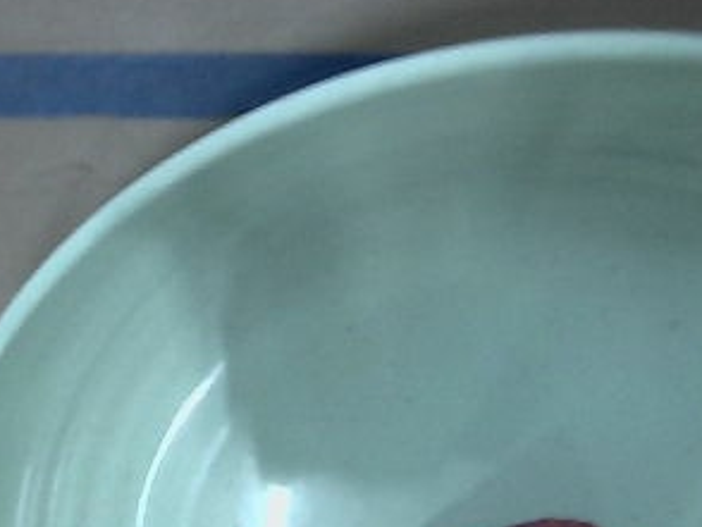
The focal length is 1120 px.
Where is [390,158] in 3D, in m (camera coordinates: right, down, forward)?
(0.005, -0.014, 0.151)

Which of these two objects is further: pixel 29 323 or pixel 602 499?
pixel 602 499

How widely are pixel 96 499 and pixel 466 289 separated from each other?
6.8 cm

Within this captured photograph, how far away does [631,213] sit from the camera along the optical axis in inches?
6.21

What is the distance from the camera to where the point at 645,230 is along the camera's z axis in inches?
6.26

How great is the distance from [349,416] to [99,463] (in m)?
0.040

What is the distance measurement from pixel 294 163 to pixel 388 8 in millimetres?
29

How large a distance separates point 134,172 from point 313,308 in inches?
1.39

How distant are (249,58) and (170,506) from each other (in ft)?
0.237

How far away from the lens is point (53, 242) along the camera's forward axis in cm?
17.6

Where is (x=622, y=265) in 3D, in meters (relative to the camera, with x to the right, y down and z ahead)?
(0.037, 0.001, 0.162)

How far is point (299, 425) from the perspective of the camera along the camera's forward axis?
0.174 meters

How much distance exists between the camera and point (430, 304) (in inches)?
6.54

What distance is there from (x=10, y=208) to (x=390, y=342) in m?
0.064

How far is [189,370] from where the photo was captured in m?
0.168

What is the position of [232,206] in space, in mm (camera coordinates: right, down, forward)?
(-16, -8, 152)

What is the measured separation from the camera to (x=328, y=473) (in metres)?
0.177

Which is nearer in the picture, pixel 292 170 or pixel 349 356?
pixel 292 170

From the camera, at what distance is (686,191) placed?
0.155 m

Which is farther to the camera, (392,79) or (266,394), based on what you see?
(266,394)

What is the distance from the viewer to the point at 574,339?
168 millimetres
